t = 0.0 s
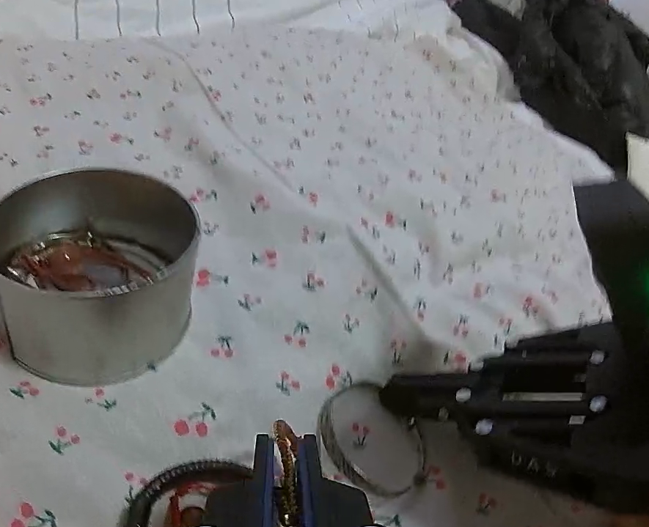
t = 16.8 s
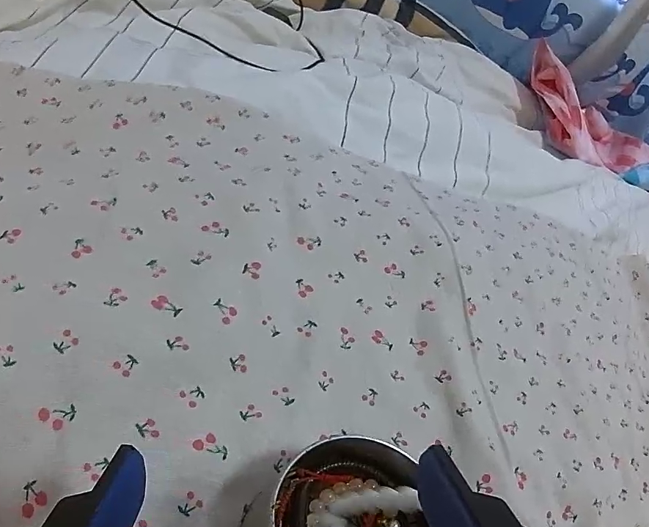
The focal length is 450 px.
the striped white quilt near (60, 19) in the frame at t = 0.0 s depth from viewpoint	427 millimeters
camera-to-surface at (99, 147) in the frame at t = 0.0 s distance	291 millimeters
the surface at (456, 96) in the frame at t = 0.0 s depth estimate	662 millimeters
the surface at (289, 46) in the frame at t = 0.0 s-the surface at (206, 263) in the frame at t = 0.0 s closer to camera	The surface at (206, 263) in the frame at t = 0.0 s
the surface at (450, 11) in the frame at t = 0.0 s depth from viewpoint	978 millimeters
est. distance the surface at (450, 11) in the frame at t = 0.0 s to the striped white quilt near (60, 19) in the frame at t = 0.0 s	895 millimeters
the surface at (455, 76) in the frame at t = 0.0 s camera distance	702 millimeters
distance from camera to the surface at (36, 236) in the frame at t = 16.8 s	233 millimeters
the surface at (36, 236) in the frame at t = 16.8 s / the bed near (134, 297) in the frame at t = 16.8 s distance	76 millimeters
